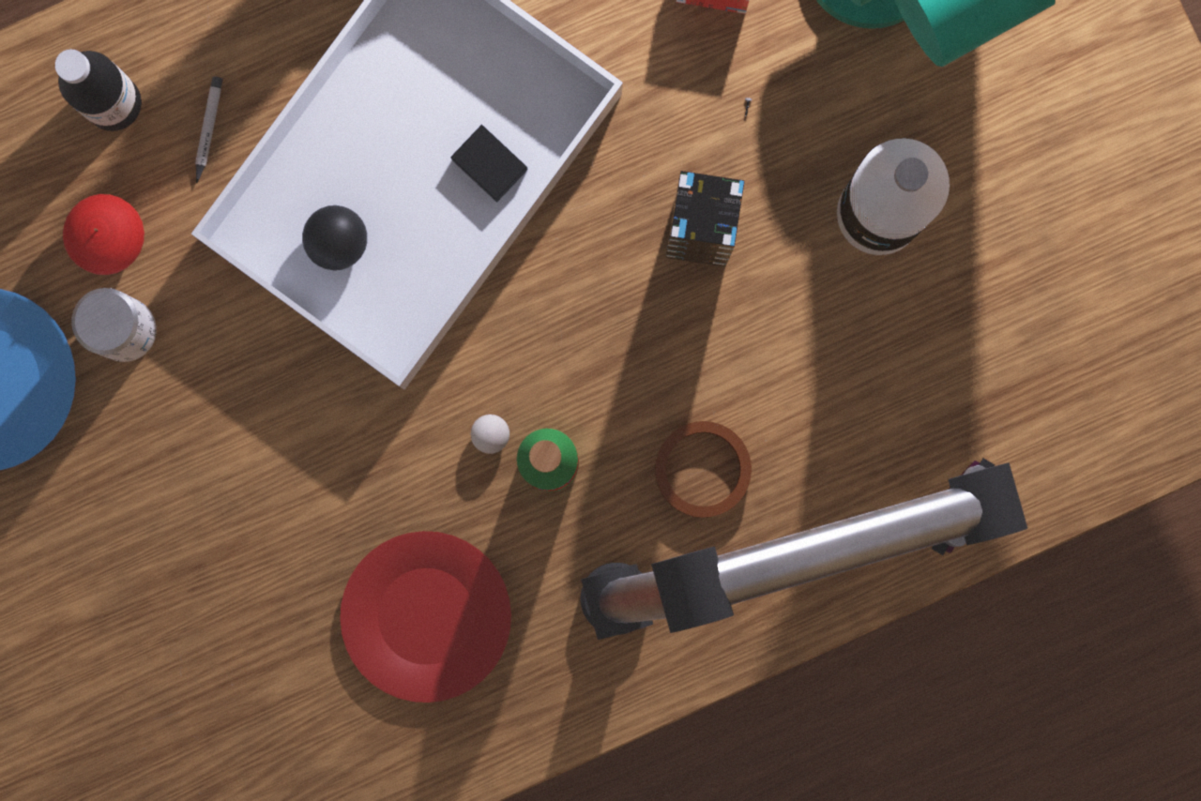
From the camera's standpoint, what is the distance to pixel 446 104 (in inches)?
115.61

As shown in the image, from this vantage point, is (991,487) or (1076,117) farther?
(1076,117)

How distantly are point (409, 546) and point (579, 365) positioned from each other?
0.255 metres

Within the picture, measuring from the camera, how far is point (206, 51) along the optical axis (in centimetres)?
294.3

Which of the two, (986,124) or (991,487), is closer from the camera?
(991,487)

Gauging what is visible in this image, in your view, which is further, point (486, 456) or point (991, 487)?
point (486, 456)

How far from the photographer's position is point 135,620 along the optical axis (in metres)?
2.913

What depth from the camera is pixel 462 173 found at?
2.933 meters

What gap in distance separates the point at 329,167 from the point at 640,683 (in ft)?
2.036

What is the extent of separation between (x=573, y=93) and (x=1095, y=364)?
0.607 meters

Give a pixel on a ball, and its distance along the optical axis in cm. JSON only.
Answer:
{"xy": [334, 237], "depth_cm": 286.3}

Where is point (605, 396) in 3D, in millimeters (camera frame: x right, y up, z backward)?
(5, 4, -2924)

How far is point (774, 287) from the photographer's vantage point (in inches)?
115.34

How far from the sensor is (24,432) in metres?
2.913

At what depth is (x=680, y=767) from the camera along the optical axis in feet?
12.415

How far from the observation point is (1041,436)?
9.585 ft

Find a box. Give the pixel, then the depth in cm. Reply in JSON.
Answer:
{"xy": [489, 163], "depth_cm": 290.7}

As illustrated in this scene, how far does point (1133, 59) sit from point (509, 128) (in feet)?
2.133

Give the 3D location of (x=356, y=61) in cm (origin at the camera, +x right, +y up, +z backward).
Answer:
(-25.3, 35.1, -293.9)
